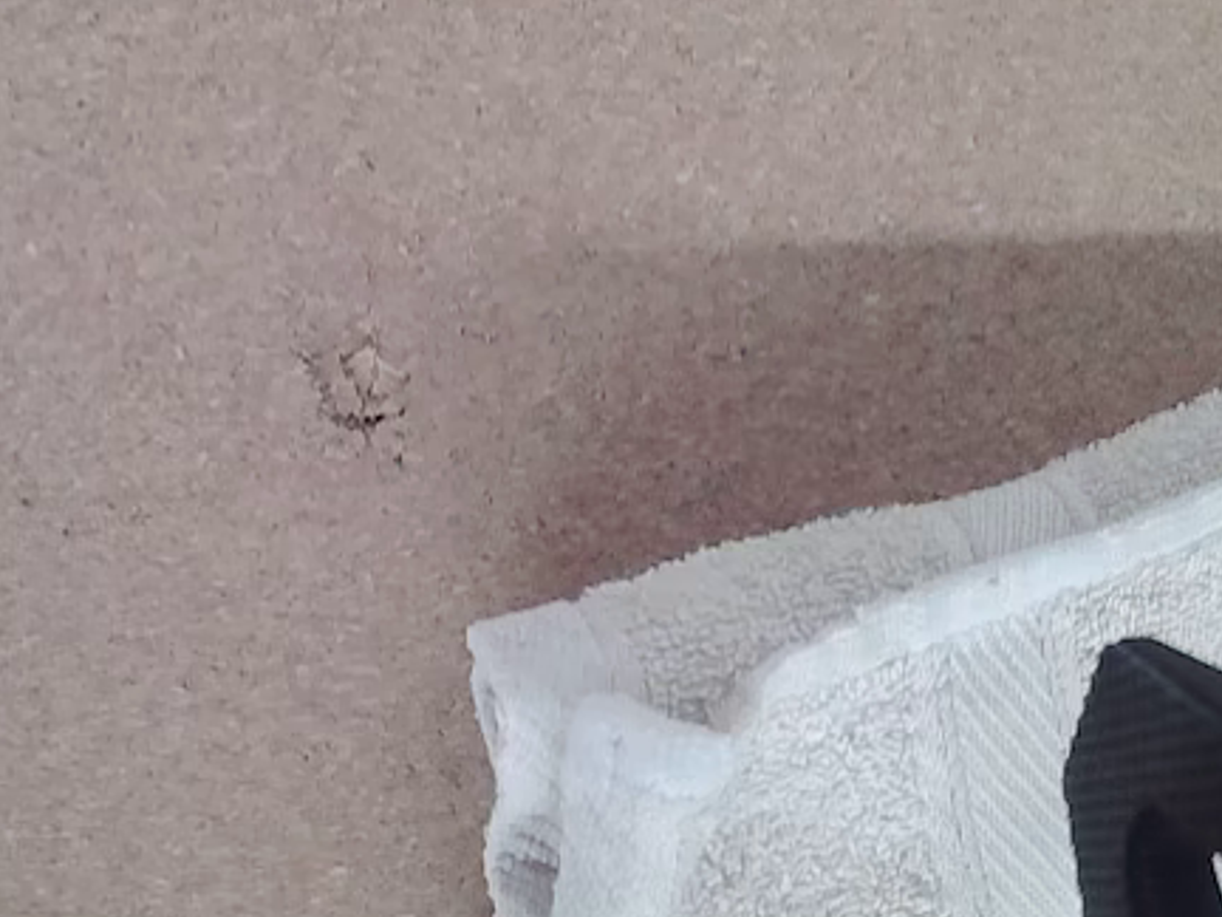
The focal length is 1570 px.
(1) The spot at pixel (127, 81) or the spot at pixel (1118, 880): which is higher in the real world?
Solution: The one that's higher is the spot at pixel (1118, 880).
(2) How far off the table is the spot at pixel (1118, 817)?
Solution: The spot at pixel (1118, 817) is 13.0 cm above the table.
